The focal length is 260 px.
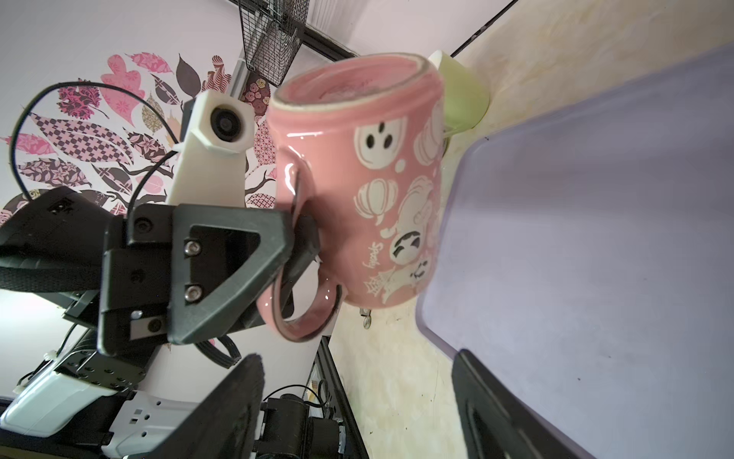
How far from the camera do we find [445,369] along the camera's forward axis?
306mm

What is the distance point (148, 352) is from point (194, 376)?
0.606 m

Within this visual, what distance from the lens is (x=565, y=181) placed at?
244mm

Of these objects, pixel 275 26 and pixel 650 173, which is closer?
pixel 650 173

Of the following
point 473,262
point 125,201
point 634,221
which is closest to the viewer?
point 634,221

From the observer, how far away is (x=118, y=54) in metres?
0.618

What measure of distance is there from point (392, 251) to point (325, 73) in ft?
0.279

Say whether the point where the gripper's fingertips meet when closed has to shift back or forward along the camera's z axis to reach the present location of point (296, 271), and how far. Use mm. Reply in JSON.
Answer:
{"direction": "forward", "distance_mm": 32}

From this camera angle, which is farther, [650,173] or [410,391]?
[410,391]

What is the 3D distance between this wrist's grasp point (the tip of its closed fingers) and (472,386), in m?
0.038

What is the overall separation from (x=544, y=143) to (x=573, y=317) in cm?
17.2

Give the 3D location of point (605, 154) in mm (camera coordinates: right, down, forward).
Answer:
(213, -53, 220)

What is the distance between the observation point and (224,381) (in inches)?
3.12

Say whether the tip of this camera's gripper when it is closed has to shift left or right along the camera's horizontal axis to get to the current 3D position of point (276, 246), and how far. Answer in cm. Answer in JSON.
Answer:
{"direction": "left", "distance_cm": 3.4}

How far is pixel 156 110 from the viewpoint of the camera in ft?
2.119

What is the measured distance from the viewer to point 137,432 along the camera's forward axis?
0.342 meters

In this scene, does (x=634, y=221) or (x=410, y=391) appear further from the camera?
(x=410, y=391)

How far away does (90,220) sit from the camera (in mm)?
173

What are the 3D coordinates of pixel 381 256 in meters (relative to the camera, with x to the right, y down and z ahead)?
(0.011, 0.016, 0.123)

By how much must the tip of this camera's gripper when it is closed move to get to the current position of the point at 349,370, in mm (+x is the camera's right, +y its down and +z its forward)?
(-18, 242, 444)

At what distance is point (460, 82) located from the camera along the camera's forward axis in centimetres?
37.0

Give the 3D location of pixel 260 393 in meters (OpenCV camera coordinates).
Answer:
(-0.035, 0.058, 0.093)

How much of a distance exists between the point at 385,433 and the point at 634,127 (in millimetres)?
429

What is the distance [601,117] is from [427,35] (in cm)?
48.9

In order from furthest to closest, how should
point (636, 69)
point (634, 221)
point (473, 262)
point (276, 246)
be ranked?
point (473, 262) > point (636, 69) > point (634, 221) > point (276, 246)

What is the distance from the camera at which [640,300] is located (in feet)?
0.564

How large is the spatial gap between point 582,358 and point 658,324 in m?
0.051
